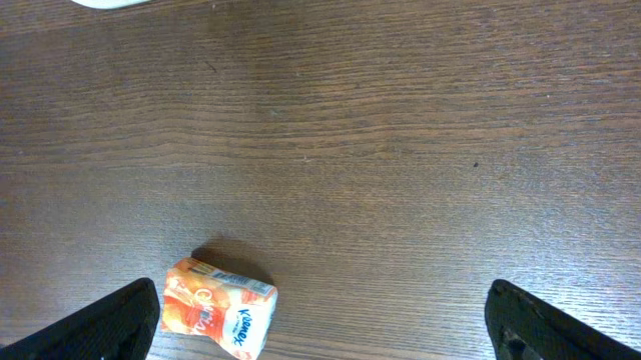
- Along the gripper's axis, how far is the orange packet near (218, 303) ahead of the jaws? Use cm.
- 8.9 centimeters.
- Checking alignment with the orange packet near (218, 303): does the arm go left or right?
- Left.
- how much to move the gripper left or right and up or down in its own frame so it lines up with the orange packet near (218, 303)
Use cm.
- Left 6.6 centimeters, down 9.4 centimeters.
